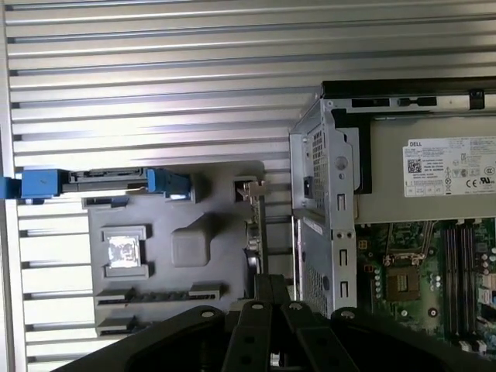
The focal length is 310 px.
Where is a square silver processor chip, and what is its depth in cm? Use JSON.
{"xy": [125, 255], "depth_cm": 35.9}
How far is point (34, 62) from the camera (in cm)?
37.6
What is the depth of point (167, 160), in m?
0.377
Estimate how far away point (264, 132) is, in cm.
37.8
